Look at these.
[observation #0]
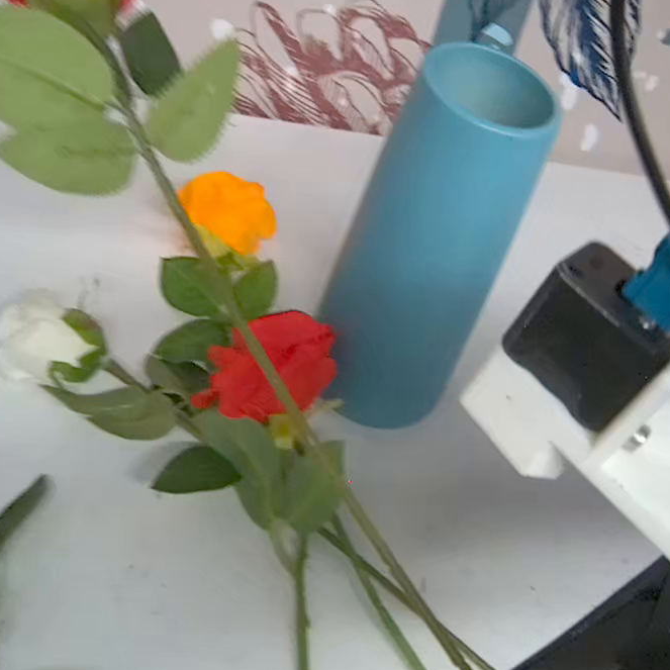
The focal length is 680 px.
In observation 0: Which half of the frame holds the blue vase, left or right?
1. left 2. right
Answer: 2. right
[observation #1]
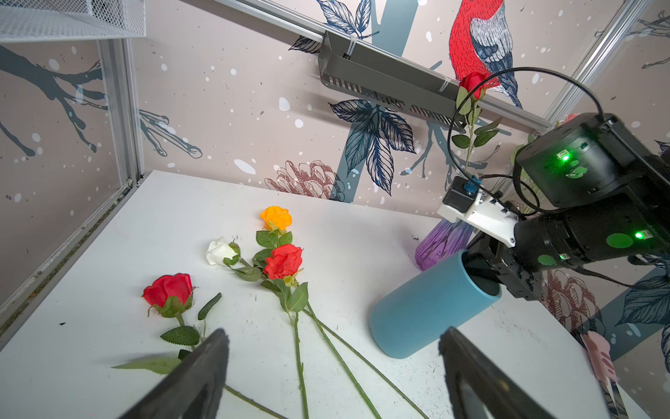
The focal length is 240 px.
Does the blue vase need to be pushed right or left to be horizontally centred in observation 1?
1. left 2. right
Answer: 1. left
